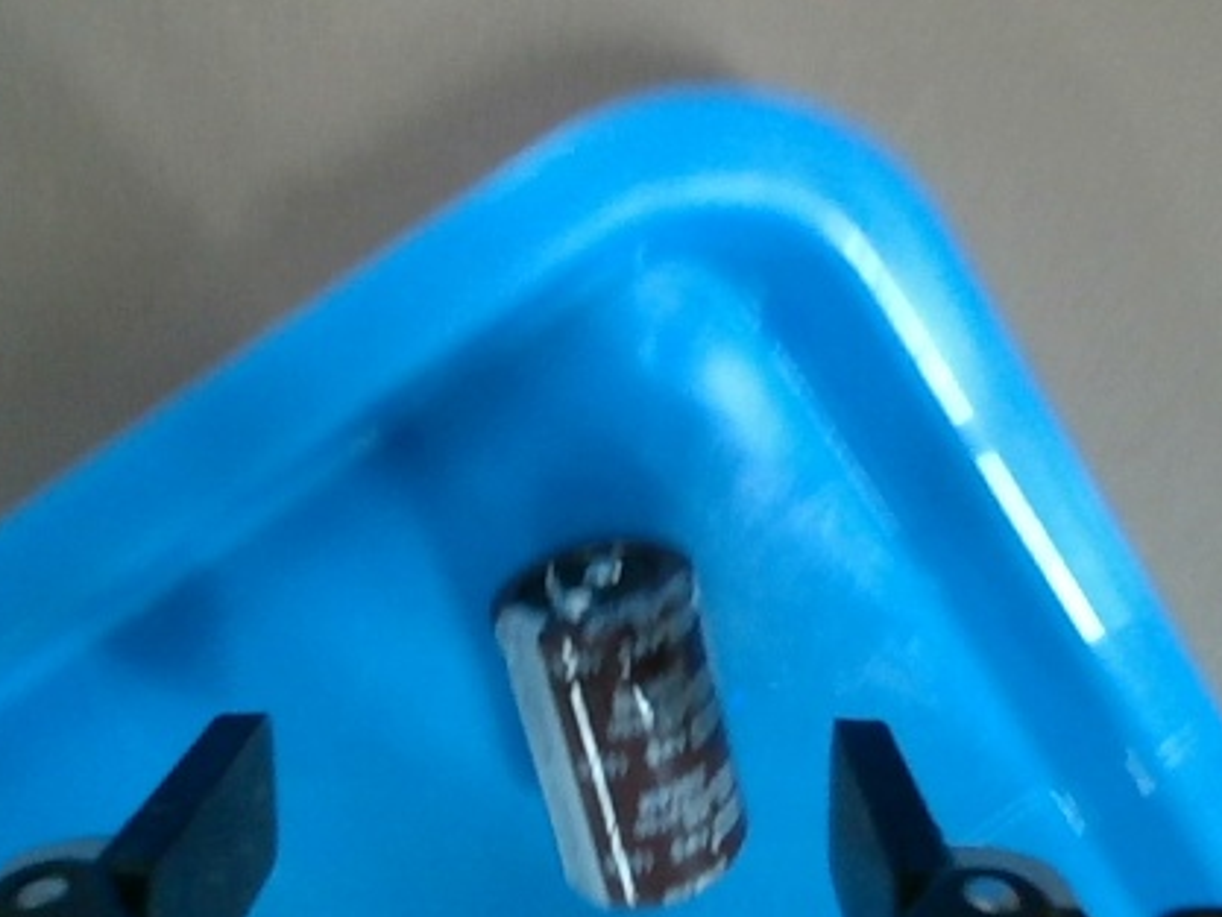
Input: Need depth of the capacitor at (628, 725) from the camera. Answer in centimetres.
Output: Close to 15.7 cm.
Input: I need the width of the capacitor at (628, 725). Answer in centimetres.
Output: It's about 2.8 cm across.
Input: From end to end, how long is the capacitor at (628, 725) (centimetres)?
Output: I'd guess 5.3 cm.
